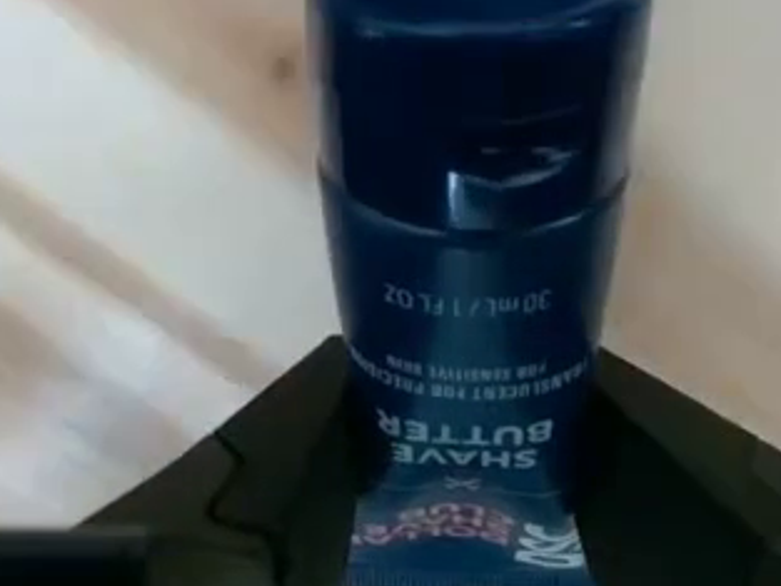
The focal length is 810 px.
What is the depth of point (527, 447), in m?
0.082
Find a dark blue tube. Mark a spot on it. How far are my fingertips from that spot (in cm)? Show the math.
Where the fingertips would meet: pixel (459, 368), depth ≈ 10.9 cm
Dark blue tube: pixel (477, 3), depth ≈ 6.4 cm
Forward = object depth - fingertip depth = 6.4 - 10.9 = -4.5 cm
Right of the fingertips ≈ -0.3 cm
Down from the fingertips ≈ -3.6 cm
Distance = √(forward² + right² + down²) = √((-4.5)² + (-0.3)² + (-3.6)²) = 5.8 cm
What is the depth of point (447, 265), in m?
0.071
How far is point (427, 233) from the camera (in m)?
0.070
